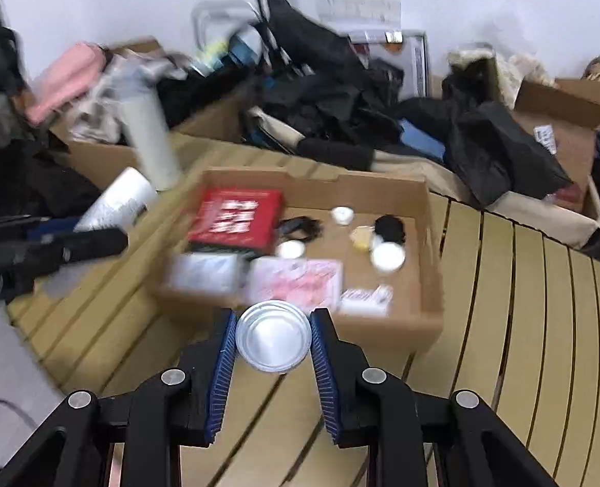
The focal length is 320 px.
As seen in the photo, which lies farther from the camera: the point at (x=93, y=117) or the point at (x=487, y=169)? The point at (x=93, y=117).
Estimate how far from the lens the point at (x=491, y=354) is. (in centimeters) 29.7 cm.
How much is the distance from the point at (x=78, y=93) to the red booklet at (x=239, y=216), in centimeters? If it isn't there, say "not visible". 110.9 cm.
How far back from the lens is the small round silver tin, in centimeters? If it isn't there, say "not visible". 11.4 cm.
